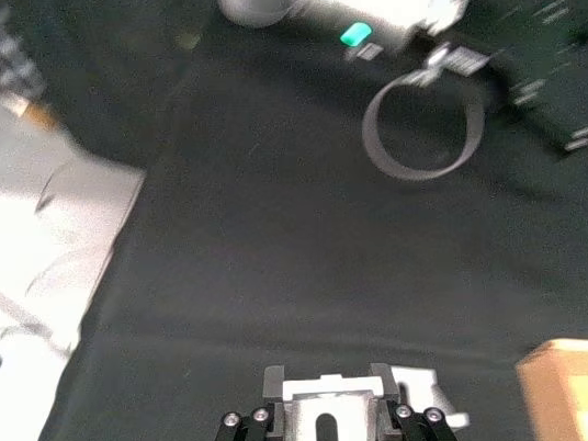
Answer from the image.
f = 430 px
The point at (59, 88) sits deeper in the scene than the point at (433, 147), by 29 inches.
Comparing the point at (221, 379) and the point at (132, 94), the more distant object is the point at (132, 94).
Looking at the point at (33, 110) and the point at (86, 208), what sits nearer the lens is the point at (86, 208).
